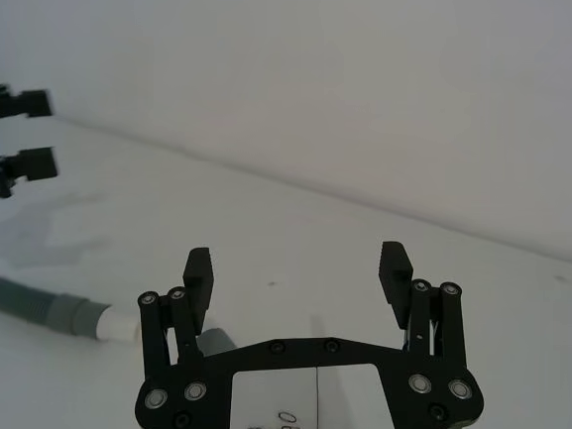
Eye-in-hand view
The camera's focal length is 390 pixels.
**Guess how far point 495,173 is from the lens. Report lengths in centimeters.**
34.1

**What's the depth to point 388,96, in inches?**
13.4

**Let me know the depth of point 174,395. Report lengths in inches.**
4.1

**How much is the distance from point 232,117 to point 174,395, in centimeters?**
35.1

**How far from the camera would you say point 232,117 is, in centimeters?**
41.9

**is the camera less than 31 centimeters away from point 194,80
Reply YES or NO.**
NO.

